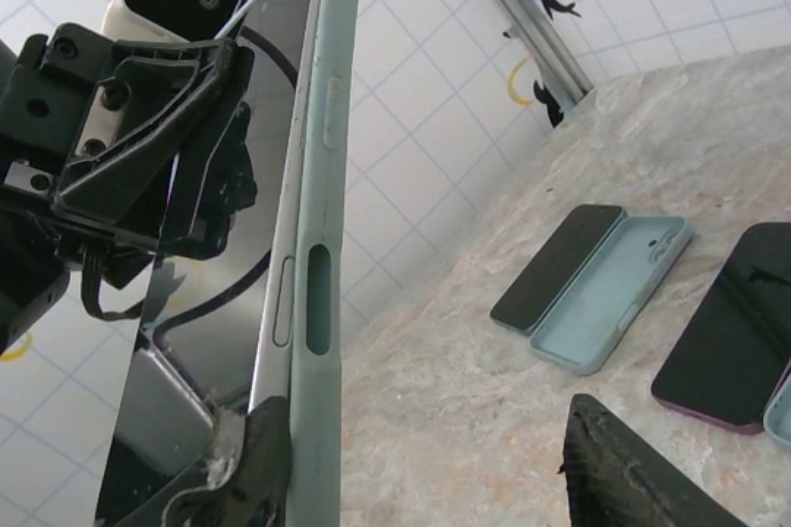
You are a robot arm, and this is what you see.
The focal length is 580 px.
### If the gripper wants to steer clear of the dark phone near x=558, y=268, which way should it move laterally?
Left.

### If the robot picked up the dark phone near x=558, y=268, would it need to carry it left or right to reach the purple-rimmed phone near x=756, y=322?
Right.

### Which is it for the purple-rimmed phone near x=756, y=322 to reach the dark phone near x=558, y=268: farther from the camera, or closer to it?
Farther.

